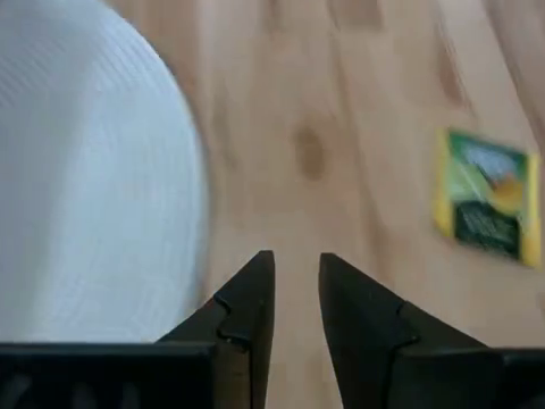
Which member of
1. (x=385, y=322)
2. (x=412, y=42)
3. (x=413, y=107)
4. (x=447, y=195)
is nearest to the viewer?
(x=385, y=322)

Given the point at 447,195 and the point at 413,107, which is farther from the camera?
the point at 413,107

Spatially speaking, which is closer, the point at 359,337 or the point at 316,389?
the point at 359,337

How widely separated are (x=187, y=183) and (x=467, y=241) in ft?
0.527

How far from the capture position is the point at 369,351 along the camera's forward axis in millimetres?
69

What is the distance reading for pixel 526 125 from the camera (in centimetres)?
25.0

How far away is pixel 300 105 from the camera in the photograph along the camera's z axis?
233 mm

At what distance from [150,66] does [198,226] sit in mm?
109

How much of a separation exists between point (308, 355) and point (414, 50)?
21.9 centimetres

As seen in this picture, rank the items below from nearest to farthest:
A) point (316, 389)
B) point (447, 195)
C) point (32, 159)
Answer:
point (316, 389) < point (32, 159) < point (447, 195)

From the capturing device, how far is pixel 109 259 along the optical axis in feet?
0.596

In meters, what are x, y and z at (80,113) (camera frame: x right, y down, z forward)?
(-0.110, -0.052, 0.209)

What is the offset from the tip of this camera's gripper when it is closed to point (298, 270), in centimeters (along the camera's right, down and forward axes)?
(0.4, 1.5, 8.4)

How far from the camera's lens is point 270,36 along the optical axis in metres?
0.250

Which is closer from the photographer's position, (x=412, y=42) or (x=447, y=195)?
(x=447, y=195)

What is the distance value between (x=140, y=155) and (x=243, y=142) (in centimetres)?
5.9

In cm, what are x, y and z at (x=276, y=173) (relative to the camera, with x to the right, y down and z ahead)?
(0.2, -1.8, 21.3)

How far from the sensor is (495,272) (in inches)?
8.16

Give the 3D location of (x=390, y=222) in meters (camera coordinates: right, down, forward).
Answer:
(0.067, 0.010, 0.211)

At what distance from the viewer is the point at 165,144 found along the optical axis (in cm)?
20.8

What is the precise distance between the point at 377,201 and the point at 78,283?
0.539ft

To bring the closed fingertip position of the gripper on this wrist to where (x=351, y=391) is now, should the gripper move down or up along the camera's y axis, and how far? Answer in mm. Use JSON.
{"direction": "down", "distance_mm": 20}

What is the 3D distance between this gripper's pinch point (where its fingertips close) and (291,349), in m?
0.086

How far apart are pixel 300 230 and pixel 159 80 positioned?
12.5 cm

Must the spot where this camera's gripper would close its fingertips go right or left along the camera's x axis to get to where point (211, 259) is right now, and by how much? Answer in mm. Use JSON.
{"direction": "left", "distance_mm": 41}

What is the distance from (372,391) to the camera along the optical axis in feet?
0.221

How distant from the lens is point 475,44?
0.896ft
